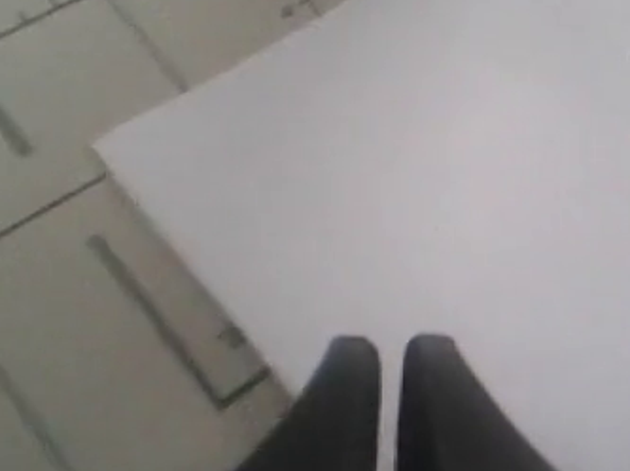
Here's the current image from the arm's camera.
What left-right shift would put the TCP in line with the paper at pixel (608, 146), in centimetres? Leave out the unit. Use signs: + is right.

3.7

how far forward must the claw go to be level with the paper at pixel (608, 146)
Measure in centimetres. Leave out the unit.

6.7

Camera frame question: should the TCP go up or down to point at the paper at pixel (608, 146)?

up

